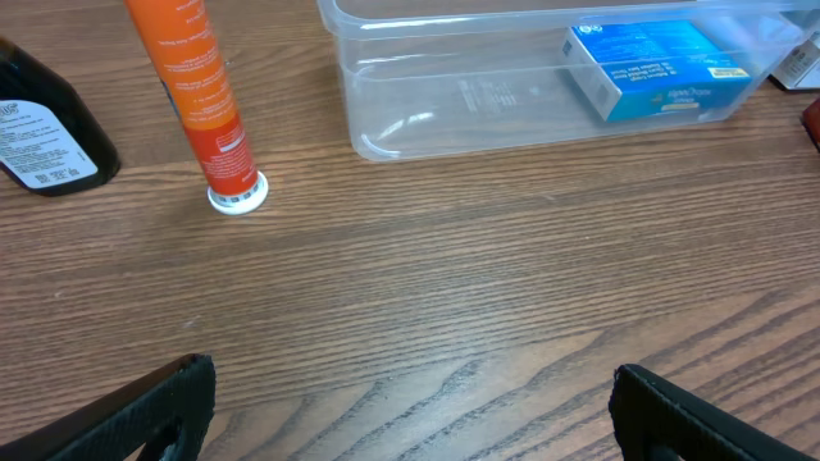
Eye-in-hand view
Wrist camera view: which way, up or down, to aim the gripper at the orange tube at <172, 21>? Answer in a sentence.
Judging by the wrist camera, the tool tip reaches alignment with the orange tube by moving up.

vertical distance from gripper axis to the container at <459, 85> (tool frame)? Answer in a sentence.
The end-effector-frame vertical offset from the gripper line to the container at <459, 85> comes out to 4.4cm up.

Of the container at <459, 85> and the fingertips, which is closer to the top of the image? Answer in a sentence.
The container at <459, 85> is nearer the top of the image than the fingertips.

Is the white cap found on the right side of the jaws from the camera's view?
No

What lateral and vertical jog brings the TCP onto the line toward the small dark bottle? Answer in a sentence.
Pointing the fingers straight at the small dark bottle calls for a shift of 19.1cm to the left and 1.2cm up.

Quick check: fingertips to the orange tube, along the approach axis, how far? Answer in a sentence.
The orange tube lies ahead of the gripper tips, along the gripper axis, by 10.3cm.

